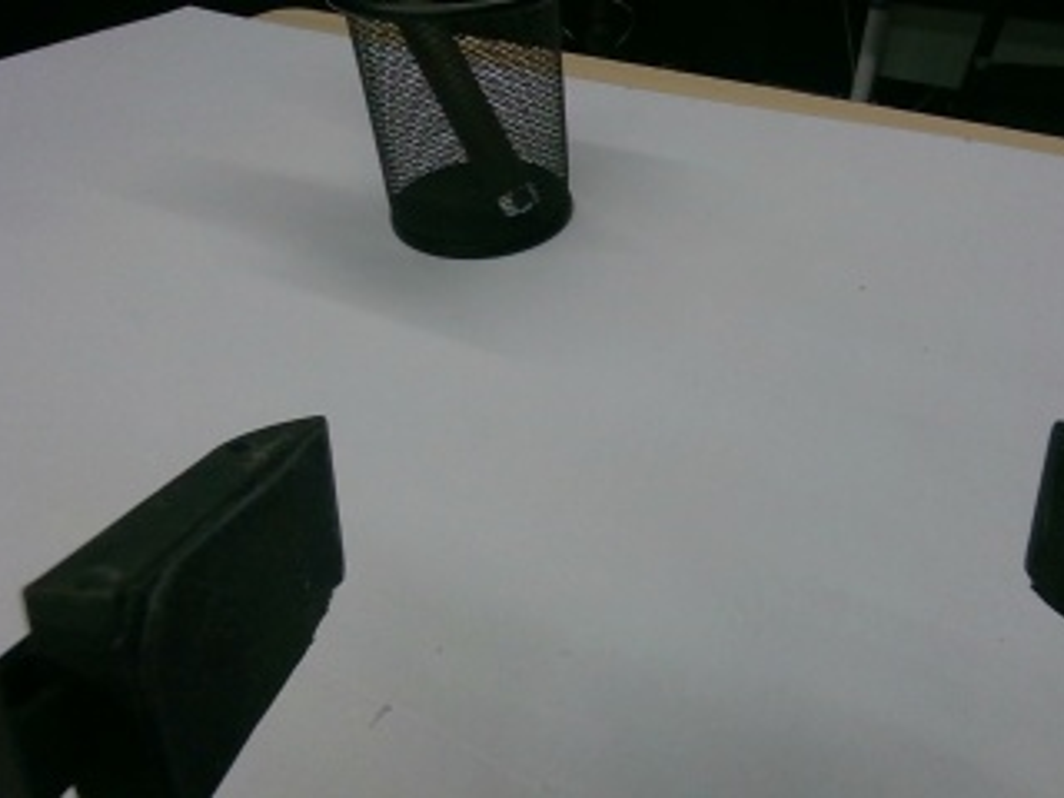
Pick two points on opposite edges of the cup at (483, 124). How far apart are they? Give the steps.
True size ≈ 7.4 cm
Opposite edges: (374, 131), (564, 120)
Size in the image = √((564 − 374)² + (131 − 120)²) = 190 px
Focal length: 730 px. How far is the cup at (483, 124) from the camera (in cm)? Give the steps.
Depth = focal length × true size ÷ size in the image = 730 × 7.4 ÷ 190 = 28.4 cm
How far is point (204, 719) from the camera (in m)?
0.061
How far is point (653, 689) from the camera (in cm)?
16.8
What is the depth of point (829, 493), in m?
0.211
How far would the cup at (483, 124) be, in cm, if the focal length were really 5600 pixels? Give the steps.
Depth = focal length × true size ÷ size in the image = 5600 × 7.4 ÷ 190 = 218.1 cm
